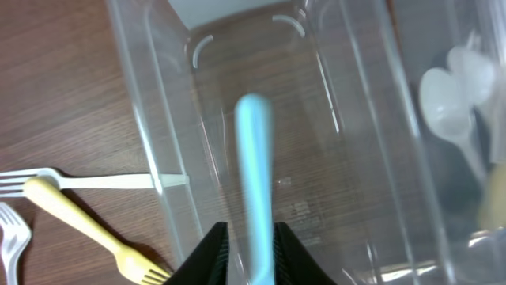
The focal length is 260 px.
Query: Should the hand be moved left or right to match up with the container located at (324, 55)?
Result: right
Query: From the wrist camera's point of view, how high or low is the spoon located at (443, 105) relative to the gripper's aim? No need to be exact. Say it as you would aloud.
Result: one centimetre up
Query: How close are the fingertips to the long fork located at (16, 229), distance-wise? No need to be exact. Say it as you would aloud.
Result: twenty-eight centimetres
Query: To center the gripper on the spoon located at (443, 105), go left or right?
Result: right
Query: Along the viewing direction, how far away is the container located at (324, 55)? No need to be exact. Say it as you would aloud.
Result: twenty-two centimetres
